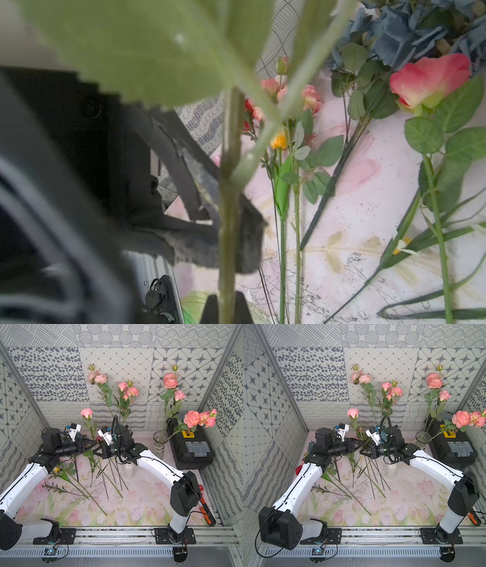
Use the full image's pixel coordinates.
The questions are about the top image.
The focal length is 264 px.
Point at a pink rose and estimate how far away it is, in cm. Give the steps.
Location: (432, 81)
Endpoints: (419, 59), (445, 96)
Size in the image = √((445 - 419)² + (96 - 59)²) = 45 px
Actual size ≈ 4.8 cm
Depth = focal length × actual size / size in the image = 264 × 4.8 / 45 = 28.2 cm
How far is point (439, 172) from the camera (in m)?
0.285
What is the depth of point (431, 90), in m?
0.297
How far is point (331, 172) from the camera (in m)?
0.395
